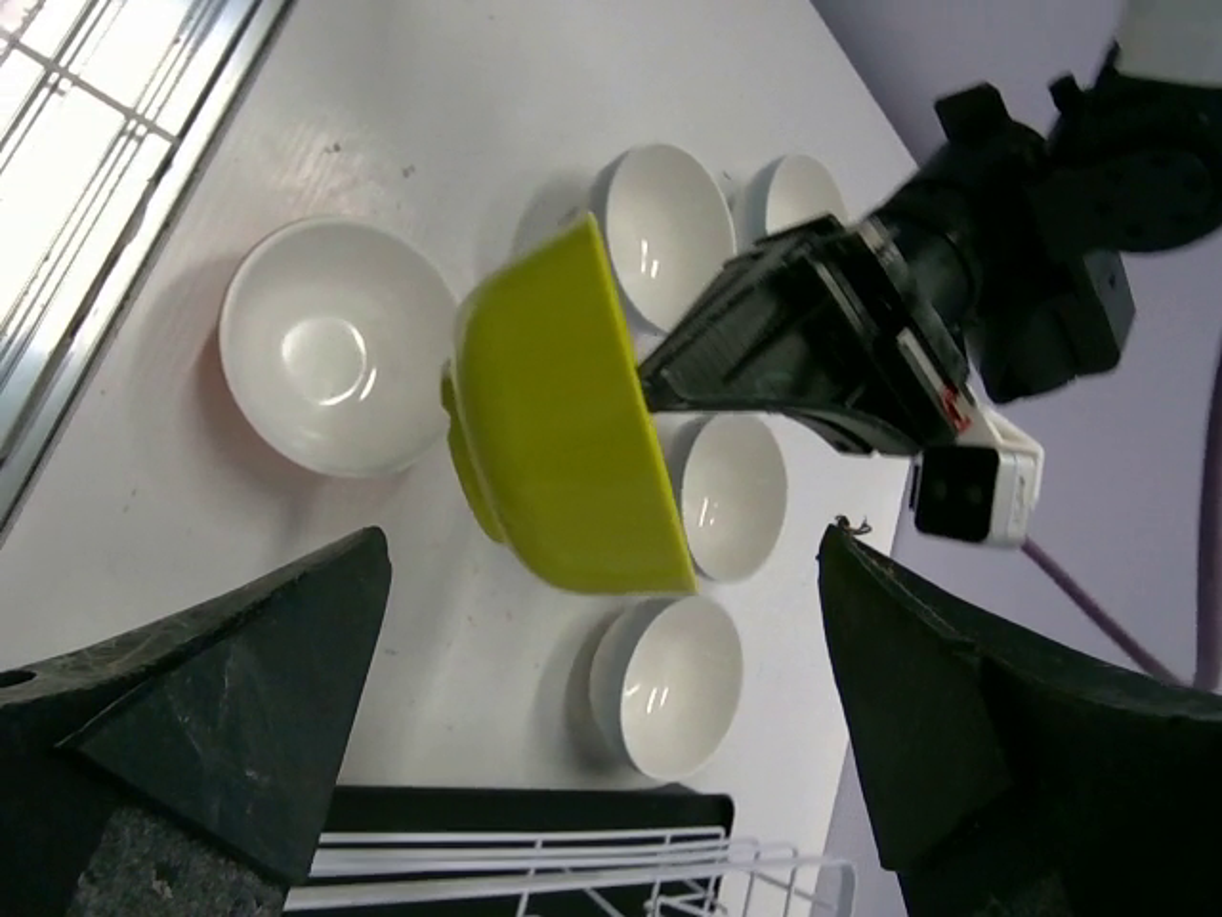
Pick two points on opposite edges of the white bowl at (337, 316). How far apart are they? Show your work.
Actual size ≈ 11.4 cm
Edges: (327, 473), (344, 219)
Apparent size = √((344 - 327)² + (473 - 219)²) = 255 px
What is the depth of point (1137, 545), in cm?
64.4
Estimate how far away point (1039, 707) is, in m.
0.069
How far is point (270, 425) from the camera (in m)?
0.333
